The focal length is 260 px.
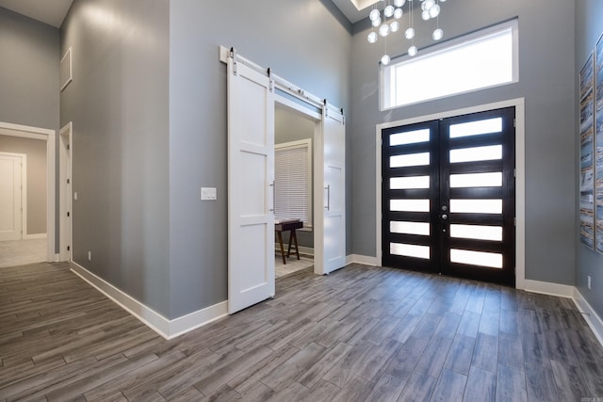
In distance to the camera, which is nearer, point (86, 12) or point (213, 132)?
point (213, 132)

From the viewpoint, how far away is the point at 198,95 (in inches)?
97.6

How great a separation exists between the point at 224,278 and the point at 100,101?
2863 mm

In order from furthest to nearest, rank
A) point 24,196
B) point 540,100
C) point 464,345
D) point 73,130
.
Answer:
point 24,196 → point 73,130 → point 540,100 → point 464,345

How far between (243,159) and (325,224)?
1.89 meters

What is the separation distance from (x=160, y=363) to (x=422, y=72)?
5.15 m

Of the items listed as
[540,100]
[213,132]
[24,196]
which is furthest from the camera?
[24,196]

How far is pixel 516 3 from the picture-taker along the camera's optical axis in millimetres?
3469

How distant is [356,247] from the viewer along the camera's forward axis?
491 centimetres

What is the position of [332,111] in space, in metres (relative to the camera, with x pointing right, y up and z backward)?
(0.51, 1.49, -4.35)

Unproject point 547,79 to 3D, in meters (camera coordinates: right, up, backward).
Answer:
(3.09, 1.52, -3.27)

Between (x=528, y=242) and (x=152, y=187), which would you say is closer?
(x=152, y=187)

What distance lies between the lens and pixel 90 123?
367 cm

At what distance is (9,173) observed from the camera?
290 inches

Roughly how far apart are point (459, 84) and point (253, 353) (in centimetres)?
451

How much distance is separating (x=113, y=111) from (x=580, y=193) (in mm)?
5367

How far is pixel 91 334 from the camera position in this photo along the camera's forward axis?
2.31 m

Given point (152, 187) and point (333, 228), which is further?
point (333, 228)

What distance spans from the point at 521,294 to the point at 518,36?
336 cm

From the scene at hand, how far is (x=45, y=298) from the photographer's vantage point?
313cm

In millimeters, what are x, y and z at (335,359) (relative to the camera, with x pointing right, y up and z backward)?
(257, -1183, -1947)

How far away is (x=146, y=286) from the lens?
2559mm

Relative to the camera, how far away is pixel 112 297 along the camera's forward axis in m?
3.13
